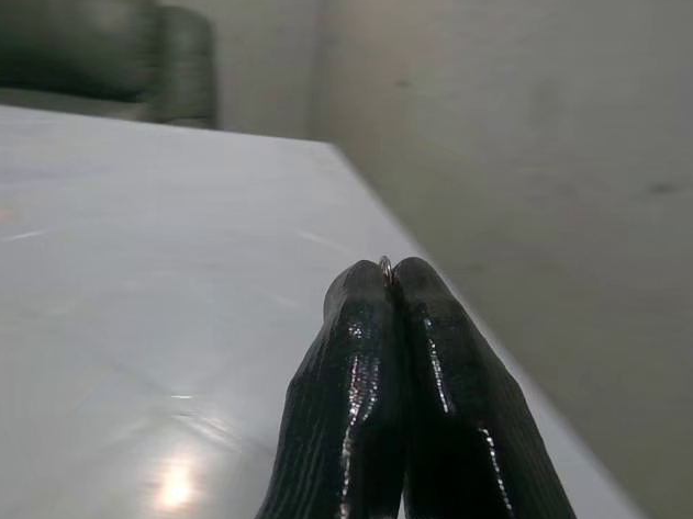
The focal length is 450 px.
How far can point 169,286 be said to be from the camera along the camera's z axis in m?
0.324

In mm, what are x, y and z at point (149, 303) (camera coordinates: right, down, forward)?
(-133, 30, 303)

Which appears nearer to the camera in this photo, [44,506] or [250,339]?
[44,506]

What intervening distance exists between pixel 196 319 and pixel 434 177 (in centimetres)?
62.8

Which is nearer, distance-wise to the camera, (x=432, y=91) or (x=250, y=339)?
(x=250, y=339)

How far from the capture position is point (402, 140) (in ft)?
2.951

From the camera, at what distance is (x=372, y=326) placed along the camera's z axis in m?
0.069

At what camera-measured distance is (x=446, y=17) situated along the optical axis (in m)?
0.818

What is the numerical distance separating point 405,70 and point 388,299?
0.913 m

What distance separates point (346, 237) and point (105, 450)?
0.941 ft

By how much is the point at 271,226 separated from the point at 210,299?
5.44 inches

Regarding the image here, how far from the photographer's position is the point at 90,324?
0.276m

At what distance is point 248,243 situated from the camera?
0.402 m

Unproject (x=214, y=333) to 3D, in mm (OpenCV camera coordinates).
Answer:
(-83, 46, 283)

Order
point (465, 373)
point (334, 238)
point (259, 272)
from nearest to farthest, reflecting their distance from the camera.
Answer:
1. point (465, 373)
2. point (259, 272)
3. point (334, 238)

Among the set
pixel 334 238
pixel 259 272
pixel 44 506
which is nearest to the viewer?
pixel 44 506

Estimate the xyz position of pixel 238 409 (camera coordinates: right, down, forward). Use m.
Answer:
(-0.055, 0.077, 0.229)

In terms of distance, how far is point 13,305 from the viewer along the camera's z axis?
0.282m

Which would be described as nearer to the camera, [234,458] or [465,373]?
[465,373]

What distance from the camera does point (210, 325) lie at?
11.39 inches

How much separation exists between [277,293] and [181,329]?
0.077 meters

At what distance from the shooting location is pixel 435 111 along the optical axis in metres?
0.830

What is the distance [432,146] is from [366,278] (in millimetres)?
794
